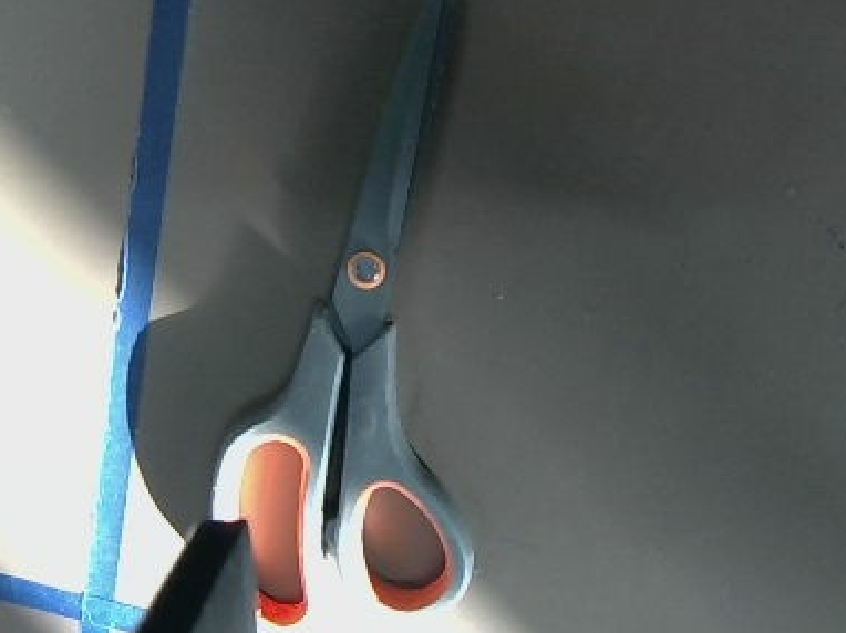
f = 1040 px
Would the blade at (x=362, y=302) remain out of reach after the fingertips travel 0.06 metres straight toward it?
1. No 2. Yes
2
Judging by the image, which way, down or up, should the blade go to reach the scissors?
1. down 2. up
1
As the picture shows it, must the scissors be moved right or left so that it lines up with the unmoving gripper?
1. left 2. right
2
